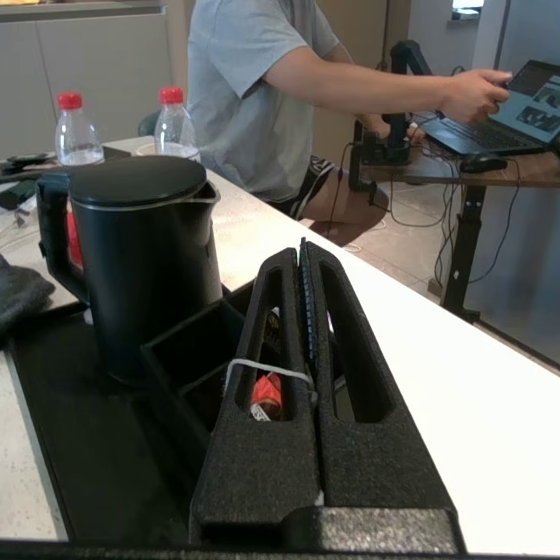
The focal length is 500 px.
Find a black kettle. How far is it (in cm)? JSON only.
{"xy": [144, 199], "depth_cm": 39.0}
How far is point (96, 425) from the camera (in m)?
0.44
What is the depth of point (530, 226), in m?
1.59
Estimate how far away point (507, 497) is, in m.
0.36
